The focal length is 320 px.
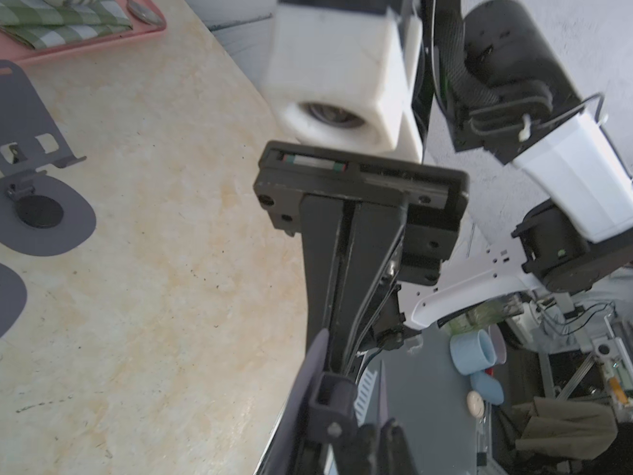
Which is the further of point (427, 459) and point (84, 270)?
point (427, 459)

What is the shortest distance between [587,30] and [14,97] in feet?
2.315

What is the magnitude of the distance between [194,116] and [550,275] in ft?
1.856

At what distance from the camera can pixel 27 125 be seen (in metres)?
0.332

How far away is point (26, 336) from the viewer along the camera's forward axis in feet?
1.113

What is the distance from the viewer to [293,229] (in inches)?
6.47

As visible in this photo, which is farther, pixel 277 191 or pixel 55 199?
pixel 55 199

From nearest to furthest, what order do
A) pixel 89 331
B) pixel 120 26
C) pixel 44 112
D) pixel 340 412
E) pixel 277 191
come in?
pixel 340 412 < pixel 277 191 < pixel 44 112 < pixel 89 331 < pixel 120 26

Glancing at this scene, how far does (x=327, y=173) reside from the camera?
14.9 centimetres

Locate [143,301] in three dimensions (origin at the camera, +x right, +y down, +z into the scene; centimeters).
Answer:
(-19.3, 7.0, 41.0)

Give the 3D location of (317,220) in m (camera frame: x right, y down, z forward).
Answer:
(0.002, -0.006, 0.142)

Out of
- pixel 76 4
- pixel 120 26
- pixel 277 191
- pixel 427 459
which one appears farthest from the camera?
pixel 427 459

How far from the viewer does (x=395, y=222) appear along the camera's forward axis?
0.136 m

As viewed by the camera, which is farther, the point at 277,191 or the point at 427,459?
the point at 427,459

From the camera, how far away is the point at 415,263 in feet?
0.564

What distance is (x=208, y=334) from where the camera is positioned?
44.1 cm

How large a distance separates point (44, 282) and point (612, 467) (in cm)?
241.2

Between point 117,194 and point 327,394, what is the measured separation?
0.426 m

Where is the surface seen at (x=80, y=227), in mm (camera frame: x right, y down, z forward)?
(-250, -9, 403)

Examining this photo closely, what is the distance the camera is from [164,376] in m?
0.391

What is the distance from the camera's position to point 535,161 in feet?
0.691

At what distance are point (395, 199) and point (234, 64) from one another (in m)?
0.670

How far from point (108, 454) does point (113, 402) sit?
0.137 feet
